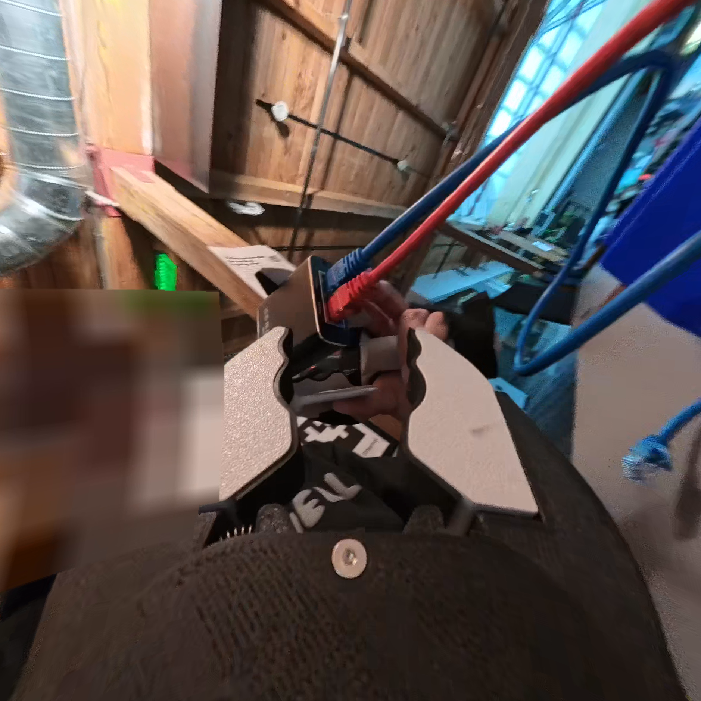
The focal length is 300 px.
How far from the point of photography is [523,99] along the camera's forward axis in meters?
4.730

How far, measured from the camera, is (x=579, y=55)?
433.9 centimetres

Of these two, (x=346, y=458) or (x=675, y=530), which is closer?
(x=675, y=530)

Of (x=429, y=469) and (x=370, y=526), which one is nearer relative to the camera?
(x=429, y=469)

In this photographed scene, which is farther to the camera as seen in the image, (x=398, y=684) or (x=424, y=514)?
(x=424, y=514)

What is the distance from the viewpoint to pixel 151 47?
1.405m

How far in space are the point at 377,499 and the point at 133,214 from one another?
188.5 cm

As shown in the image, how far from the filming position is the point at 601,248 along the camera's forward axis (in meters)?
2.201

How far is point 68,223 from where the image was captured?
4.605ft

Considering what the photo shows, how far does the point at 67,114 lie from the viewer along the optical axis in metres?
1.206

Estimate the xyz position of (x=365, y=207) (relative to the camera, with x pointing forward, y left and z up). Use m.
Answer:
(3.906, -0.199, 1.872)

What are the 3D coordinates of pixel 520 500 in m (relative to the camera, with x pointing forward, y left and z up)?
(0.063, -0.035, -0.031)

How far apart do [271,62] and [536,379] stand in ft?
17.062

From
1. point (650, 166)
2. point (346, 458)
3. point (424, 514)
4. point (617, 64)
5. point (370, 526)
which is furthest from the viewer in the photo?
point (650, 166)

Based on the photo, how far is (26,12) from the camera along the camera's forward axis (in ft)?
3.241

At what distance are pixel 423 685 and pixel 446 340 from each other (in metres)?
0.177

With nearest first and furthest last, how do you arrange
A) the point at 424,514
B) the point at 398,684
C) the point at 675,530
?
the point at 398,684 → the point at 424,514 → the point at 675,530

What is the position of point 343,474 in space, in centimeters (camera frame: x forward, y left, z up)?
(41.8, 1.0, -17.1)

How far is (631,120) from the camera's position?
4.491 metres

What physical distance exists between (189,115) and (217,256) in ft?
2.735

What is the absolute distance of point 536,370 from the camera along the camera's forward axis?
12.4 centimetres

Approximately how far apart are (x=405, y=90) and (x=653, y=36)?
11.691ft
